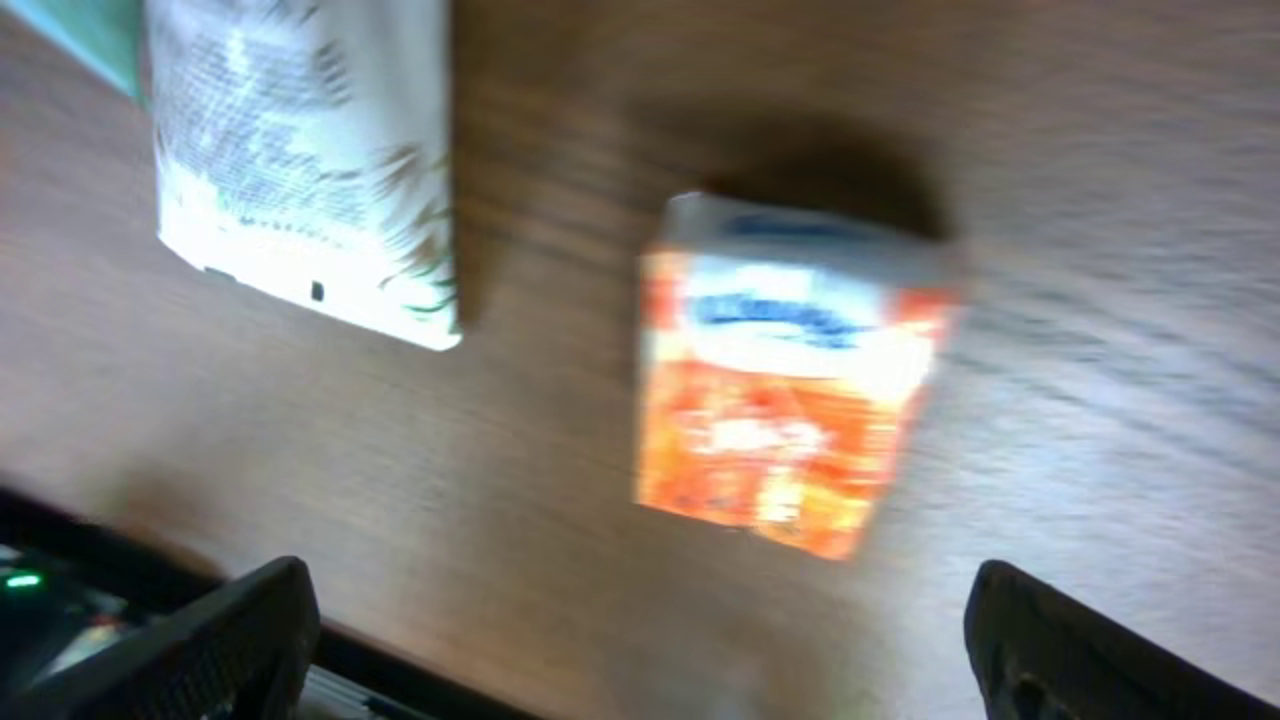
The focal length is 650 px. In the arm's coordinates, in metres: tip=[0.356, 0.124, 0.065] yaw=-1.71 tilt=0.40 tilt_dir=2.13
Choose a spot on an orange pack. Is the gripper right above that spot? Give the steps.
Orange pack: pixel (797, 299)
Spot straight below the gripper: (708, 392)
Gap right in the image ≈ 0.014 m
Gap up in the image ≈ 0.024 m
Image right, in the arm's axes = (cos(yaw), sin(yaw)) = (cos(-1.71), sin(-1.71)) = (-0.139, -0.990)
Image up, in the arm's axes = (-sin(yaw), cos(yaw)) = (0.990, -0.139)
Move = gap right × image right + gap up × image up = 0.014 × (-0.139, -0.990) + 0.024 × (0.990, -0.139) = (0.022, -0.017) m
Target = tip + move = (0.356, 0.124) + (0.022, -0.017) = (0.378, 0.107) m
Distance to move = √(0.022² + (-0.017)²) = 0.028 m
Lined up (within 0.02 m)? 0.028 ≥ 0.02, so no
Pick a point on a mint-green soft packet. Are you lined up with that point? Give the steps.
Mint-green soft packet: pixel (105, 33)
Spot straight below the gripper: (708, 392)
Gap right in the image ≈ -0.120 m
Gap up in the image ≈ 0.057 m
Image right, in the arm's axes = (cos(yaw), sin(yaw)) = (cos(-1.71), sin(-1.71)) = (-0.139, -0.990)
Image up, in the arm's axes = (-sin(yaw), cos(yaw)) = (0.990, -0.139)
Move = gap right × image right + gap up × image up = -0.120 × (-0.139, -0.990) + 0.057 × (0.990, -0.139) = (0.073, 0.111) m
Target = tip + move = (0.356, 0.124) + (0.073, 0.111) = (0.429, 0.235) m
Distance to move = √(0.073² + 0.111²) = 0.133 m
Lined up (within 0.02 m)? 0.133 ≥ 0.02, so no
